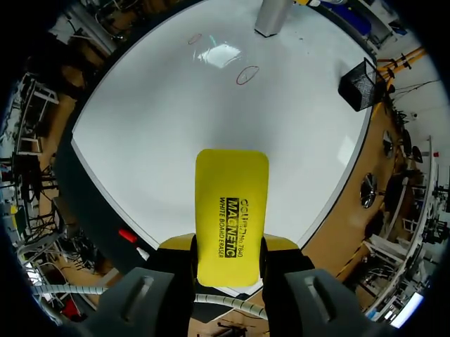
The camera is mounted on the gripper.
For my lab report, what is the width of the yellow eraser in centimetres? 4.4 cm
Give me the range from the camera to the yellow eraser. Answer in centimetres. 9.2 cm
